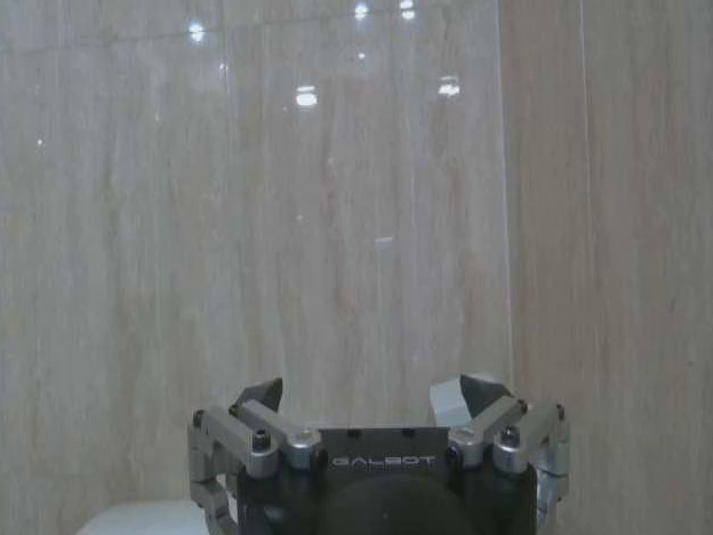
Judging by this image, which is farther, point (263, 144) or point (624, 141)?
point (263, 144)

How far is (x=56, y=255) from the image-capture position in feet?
2.289

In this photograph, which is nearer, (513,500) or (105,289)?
(513,500)

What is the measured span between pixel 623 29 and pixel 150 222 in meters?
0.715

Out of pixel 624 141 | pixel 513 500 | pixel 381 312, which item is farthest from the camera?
pixel 381 312

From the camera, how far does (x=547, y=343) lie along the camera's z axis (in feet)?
1.662

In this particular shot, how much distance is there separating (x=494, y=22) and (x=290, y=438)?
2.208 ft

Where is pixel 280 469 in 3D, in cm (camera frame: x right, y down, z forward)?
(-2.6, 5.1, 12.5)

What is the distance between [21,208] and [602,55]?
0.940m

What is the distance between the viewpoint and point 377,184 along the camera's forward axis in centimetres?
65.0

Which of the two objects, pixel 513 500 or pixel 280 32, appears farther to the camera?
pixel 280 32

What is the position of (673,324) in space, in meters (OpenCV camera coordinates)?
(0.247, 0.033, 0.284)

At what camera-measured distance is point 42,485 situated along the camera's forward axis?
2.258ft

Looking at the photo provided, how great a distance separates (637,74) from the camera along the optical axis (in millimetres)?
317

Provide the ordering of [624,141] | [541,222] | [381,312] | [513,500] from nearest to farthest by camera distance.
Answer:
[513,500] < [624,141] < [541,222] < [381,312]

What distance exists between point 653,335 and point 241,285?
58.1 centimetres

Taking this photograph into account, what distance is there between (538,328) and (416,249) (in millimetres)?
213

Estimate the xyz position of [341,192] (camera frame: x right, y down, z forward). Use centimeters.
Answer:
(-2.5, -9.8, 65.5)

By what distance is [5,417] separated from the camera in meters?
0.700

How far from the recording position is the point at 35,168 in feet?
2.304

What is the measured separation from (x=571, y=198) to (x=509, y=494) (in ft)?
1.273

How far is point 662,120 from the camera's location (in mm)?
290

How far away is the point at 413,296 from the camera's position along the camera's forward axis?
2.109 feet
